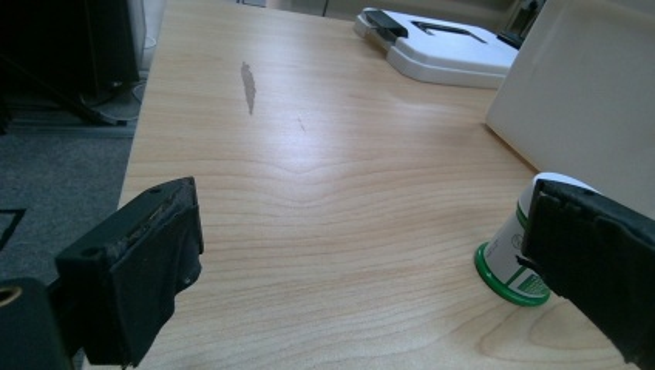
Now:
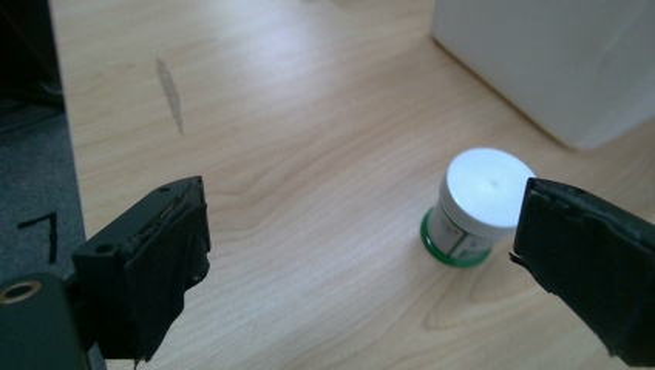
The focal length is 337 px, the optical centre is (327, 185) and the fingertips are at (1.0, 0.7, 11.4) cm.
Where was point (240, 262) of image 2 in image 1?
[284, 227]
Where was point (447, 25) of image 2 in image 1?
[502, 114]
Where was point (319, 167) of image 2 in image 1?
[376, 178]
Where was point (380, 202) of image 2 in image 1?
[434, 223]
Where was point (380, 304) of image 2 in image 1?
[430, 312]
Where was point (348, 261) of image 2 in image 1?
[398, 261]
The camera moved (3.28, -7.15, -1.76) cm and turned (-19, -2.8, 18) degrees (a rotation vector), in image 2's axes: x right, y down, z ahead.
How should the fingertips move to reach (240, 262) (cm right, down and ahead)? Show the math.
In image 1: (284, 227)
Lens distortion: small
Without the rotation = (284, 227) rotated by (19, 2.8, -18) degrees = (298, 125)
Disparity in y = 125 - 262 = -137 px
Pixels from centre = 125 - 185 = -60 px
Depth = (focal length · move down - pixels from centre · move ahead) / disparity = (337 · (-7.15) - (-60) · (-1.76)) / (-137) = (-2409.55 - 105.6) / (-137) = -2515.15 / (-137) = 18.4 cm
Right of the camera = (x - centre x) · depth / focal length = (240 - 327) · 18.4 / 337 = -4.8 cm
Down from the camera = (y - centre y) · depth / focal length = (262 - 185) · 18.4 / 337 = 4.2 cm
From the fingertips = (right, down, depth) - fingertips = (-4.8, 4.2, 18.4) - (1.0, 0.7, 11.4) = (-5.8, 3.5, 7.0) cm
Between the fingers? no
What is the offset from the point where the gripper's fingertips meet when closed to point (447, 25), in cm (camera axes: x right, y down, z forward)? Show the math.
In image 1: (502, 114)
Lens distortion: small
Without the rotation = (502, 114) rotated by (19, 2.8, -18) degrees = (500, -88)
Disparity in y = -88 - 25 = -113 px
Pixels from centre = -88 - 185 = -273 px
Depth = (focal length · move down - pixels from centre · move ahead) / disparity = (337 · (-7.15) - (-273) · (-1.76)) / (-113) = (-2409.55 - 480.48) / (-113) = -2890.03 / (-113) = 25.6 cm
Right of the camera ≈ 9.2 cm
Down from the camera ≈ -12.3 cm
From the fingertips = (right, down, depth) - fingertips = (9.2, -12.3, 25.6) - (1.0, 0.7, 11.4) = (8.2, -13.0, 14.2) cm
Between the fingers? no
